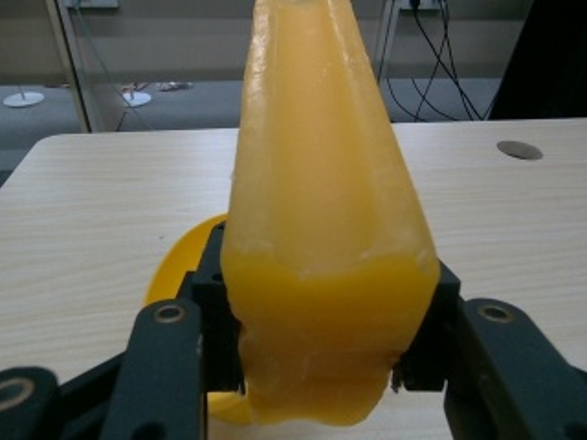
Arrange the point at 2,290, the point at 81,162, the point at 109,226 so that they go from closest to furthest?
the point at 2,290
the point at 109,226
the point at 81,162

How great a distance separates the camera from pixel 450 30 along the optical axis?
5.225 ft

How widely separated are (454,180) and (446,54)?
1446mm

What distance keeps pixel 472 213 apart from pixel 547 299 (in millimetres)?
106

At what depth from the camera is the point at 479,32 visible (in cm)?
161.8

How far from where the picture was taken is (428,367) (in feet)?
0.264

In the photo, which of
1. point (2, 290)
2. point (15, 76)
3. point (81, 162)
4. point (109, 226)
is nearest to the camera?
point (2, 290)

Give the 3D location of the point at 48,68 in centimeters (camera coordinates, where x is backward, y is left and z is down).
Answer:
(-153.8, 97.9, -60.5)

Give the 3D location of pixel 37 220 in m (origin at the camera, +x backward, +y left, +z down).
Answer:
(-0.318, 0.212, 0.001)

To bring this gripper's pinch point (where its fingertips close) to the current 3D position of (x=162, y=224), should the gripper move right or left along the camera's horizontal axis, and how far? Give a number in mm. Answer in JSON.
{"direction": "left", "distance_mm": 114}

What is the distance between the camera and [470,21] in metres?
1.584

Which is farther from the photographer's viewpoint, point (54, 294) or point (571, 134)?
point (571, 134)

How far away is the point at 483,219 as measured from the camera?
370 mm

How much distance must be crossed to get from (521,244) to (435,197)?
0.086 metres

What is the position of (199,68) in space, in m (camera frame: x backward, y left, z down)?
(-1.724, 0.415, -0.663)

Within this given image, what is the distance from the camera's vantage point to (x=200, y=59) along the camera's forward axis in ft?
5.592

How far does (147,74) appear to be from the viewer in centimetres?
169.1

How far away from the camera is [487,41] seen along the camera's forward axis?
1648mm

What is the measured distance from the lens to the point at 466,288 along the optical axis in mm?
295

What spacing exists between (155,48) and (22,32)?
0.480 m

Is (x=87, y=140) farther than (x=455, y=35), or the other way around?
(x=455, y=35)

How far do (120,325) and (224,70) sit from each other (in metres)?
1.688

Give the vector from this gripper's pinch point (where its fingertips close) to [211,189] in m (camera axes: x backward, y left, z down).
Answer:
(-0.263, 0.082, -0.036)

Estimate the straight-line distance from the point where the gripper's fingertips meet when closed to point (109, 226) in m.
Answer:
0.259

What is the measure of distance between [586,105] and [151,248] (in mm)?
1460

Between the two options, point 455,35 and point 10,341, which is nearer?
point 10,341

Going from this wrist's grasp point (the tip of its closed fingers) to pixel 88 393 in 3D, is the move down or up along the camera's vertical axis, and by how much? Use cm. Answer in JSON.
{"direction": "down", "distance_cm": 2.1}
